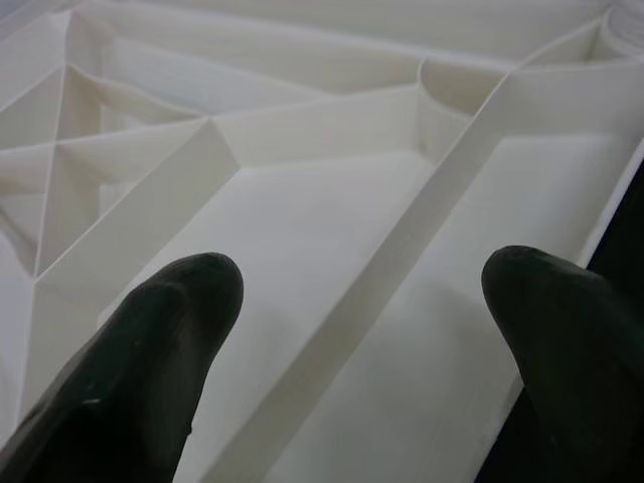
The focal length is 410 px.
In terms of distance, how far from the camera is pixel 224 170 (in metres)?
0.201

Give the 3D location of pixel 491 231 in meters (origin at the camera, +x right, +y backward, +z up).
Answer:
(0.055, -0.137, 0.002)

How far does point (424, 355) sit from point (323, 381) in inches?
1.23

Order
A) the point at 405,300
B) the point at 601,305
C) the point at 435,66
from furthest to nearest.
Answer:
the point at 435,66
the point at 405,300
the point at 601,305

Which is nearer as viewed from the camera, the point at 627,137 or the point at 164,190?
the point at 627,137

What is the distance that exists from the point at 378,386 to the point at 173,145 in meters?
0.146

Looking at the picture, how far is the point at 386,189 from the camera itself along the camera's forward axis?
167 millimetres

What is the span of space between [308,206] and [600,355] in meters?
0.128

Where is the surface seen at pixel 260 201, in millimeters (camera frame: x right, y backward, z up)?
(-30, -186, 17)

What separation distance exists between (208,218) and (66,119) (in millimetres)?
120

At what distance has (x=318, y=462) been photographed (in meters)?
0.112

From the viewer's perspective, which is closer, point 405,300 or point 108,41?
point 405,300

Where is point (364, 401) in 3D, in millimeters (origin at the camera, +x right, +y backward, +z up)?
(11, -118, -47)

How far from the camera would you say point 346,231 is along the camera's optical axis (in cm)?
16.0

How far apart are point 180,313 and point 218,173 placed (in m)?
0.140

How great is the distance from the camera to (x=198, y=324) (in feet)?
0.246

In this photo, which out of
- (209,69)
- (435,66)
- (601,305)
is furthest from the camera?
(209,69)

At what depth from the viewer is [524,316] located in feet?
0.268

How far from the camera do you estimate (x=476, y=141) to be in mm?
150

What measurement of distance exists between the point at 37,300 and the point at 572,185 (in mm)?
196

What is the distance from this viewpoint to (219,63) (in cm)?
24.8

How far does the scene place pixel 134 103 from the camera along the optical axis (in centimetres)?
24.5

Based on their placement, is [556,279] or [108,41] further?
[108,41]
